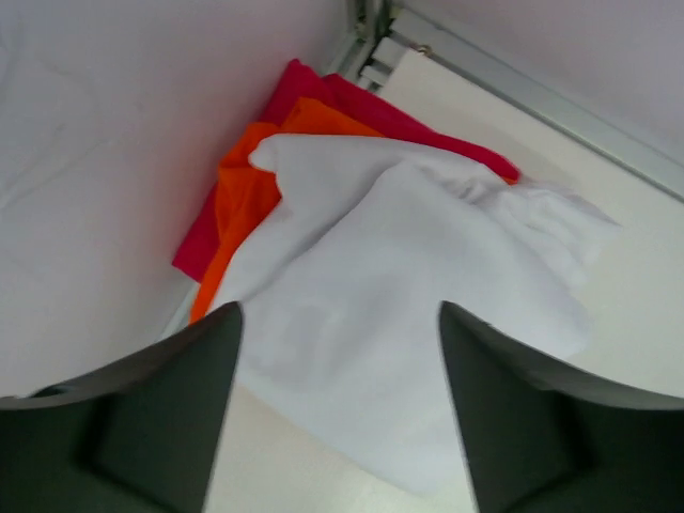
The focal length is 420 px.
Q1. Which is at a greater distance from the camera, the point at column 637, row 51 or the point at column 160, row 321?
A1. the point at column 160, row 321

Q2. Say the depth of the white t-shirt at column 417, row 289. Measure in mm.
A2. 247 mm

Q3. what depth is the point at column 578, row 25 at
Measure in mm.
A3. 259 mm

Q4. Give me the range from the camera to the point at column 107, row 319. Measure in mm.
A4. 260 mm

